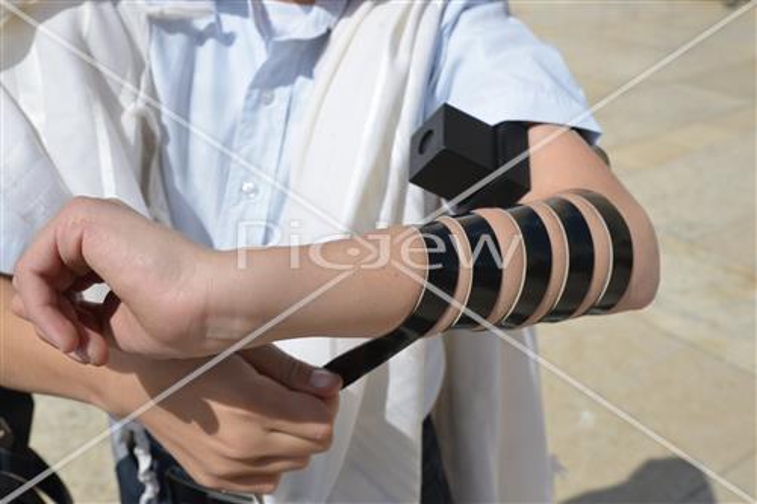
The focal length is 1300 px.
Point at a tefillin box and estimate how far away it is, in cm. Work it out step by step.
Pixel: (471, 159)
Opposite edges: (412, 146), (529, 174)
Size in pixels = √((529 − 412)² + (174 − 146)²) = 120 px
Actual size ≈ 6.5 cm
Depth = focal length × actual size ÷ size in pixels = 1300 × 6.5 ÷ 120 = 70.4 cm
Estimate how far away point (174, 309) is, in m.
0.56
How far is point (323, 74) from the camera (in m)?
0.76
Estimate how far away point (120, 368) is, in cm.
67.7
